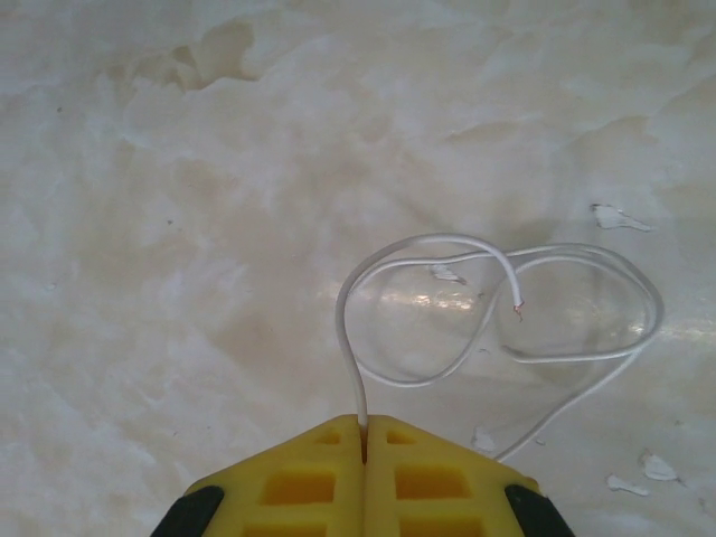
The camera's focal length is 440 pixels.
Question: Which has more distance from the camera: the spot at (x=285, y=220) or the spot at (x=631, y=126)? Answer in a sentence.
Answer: From the camera's viewpoint, the farther of the spot at (x=631, y=126) and the spot at (x=285, y=220) is the spot at (x=285, y=220).

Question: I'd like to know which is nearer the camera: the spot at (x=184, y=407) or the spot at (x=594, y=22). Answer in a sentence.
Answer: In this photo, of the spot at (x=184, y=407) and the spot at (x=594, y=22), the one closer to the camera is the spot at (x=594, y=22).

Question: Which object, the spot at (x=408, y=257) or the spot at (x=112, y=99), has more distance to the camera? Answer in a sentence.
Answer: As for the spot at (x=408, y=257) and the spot at (x=112, y=99), the farther away is the spot at (x=112, y=99).

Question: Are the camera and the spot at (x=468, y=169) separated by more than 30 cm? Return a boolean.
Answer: false

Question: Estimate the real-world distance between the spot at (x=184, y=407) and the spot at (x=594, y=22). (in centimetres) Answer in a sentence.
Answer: The estimated distance from the spot at (x=594, y=22) to the spot at (x=184, y=407) is 19.7 cm.

